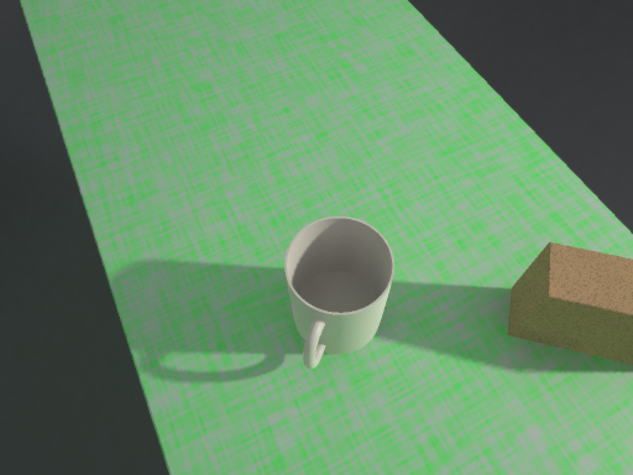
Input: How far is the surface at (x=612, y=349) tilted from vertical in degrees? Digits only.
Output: 0
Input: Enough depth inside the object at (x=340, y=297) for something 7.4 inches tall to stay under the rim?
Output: No.
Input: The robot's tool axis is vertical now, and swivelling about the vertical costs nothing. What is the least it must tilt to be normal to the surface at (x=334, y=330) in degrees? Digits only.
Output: 90
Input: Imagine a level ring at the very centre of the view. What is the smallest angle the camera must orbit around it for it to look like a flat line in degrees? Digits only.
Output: 61
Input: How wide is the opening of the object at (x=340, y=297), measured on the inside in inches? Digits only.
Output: 3.3
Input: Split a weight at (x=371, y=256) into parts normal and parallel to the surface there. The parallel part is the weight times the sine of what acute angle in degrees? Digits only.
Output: 90
